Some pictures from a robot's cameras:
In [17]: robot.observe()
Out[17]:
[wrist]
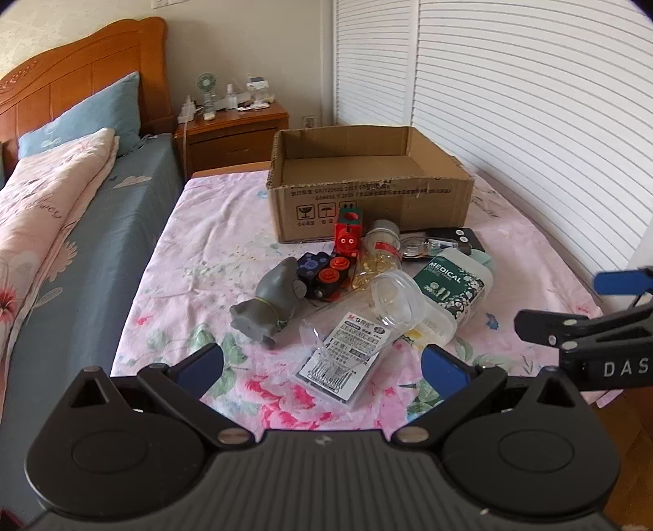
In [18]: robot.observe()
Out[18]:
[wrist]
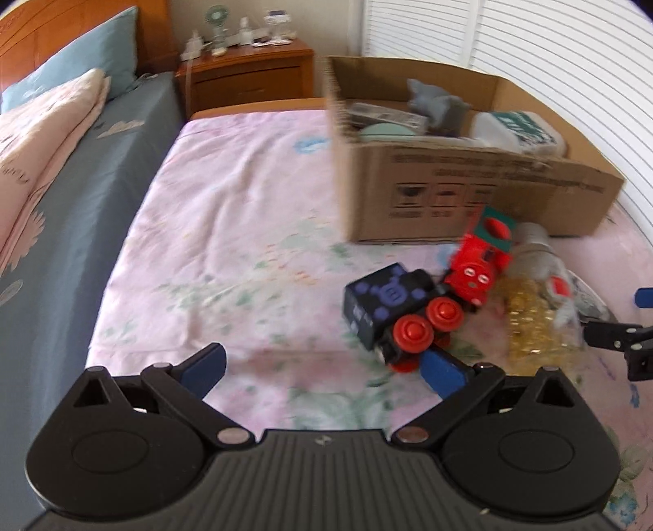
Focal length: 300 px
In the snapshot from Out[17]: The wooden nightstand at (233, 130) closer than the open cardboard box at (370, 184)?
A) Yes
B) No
B)

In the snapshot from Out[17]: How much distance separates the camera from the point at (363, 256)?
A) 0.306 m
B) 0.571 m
A)

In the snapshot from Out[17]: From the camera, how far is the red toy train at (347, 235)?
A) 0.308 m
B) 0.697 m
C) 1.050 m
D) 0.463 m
A)

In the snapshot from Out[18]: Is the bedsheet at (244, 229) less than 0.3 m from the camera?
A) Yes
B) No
A)

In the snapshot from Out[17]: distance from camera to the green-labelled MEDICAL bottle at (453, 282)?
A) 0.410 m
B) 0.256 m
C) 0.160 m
B)

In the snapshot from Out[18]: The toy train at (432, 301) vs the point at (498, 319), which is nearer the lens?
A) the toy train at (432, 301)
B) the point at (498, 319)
A)

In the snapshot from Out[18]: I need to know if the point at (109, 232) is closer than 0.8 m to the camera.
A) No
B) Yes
B)

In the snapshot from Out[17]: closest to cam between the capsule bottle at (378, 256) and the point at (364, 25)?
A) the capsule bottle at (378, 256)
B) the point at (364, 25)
A)

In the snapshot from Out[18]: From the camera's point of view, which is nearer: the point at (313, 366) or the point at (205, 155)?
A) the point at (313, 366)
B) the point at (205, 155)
A)

